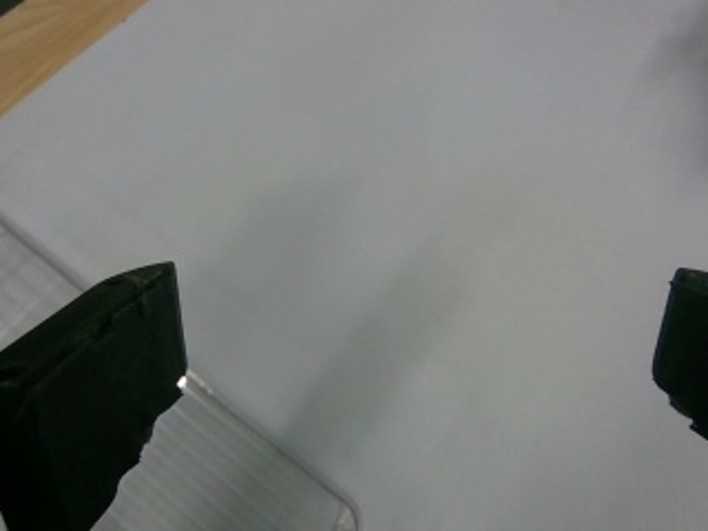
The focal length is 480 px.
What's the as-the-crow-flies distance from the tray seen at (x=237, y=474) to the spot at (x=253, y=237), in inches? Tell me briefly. I'd say 5.0 in.
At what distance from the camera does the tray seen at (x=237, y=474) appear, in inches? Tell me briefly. Roughly 9.3 in from the viewpoint.
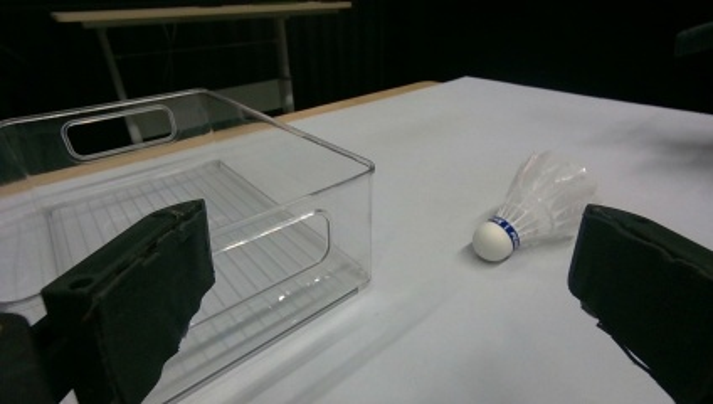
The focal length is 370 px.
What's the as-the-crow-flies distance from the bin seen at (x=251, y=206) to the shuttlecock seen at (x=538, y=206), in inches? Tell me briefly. I'd say 8.7 in.
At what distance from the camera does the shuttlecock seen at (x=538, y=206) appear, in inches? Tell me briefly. Roughly 9.2 in from the viewpoint.
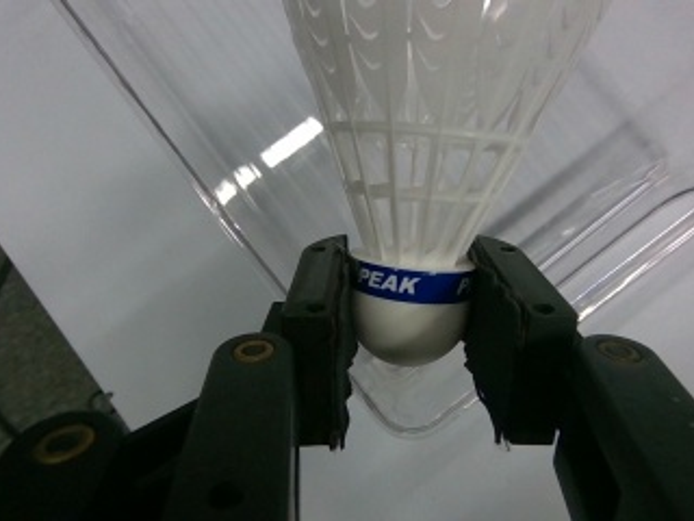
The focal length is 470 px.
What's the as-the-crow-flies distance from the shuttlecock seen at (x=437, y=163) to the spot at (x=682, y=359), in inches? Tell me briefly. I'd say 6.8 in.
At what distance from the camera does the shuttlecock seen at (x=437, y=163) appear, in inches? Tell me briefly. Roughly 3.1 in from the viewpoint.
